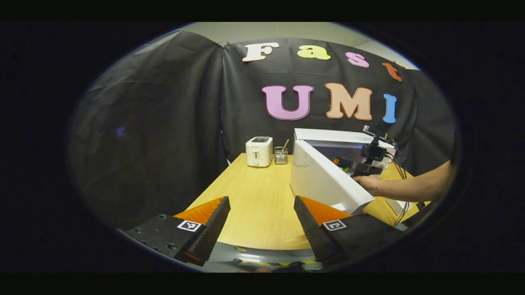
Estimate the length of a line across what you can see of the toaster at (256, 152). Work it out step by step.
True size ≈ 14.3 cm
Opposite edges: (245, 152), (272, 152)
Size in pixels = 272 - 245 = 27 px
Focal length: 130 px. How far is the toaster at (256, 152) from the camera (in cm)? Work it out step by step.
Depth = focal length * true size / size in pixels = 130 * 14.3 / 27 = 68.9 cm
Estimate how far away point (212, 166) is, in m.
0.855
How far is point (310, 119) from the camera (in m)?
0.776
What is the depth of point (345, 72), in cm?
58.6
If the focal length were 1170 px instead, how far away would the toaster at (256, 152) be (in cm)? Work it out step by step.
Depth = focal length * true size / size in pixels = 1170 * 14.3 / 27 = 619.7 cm
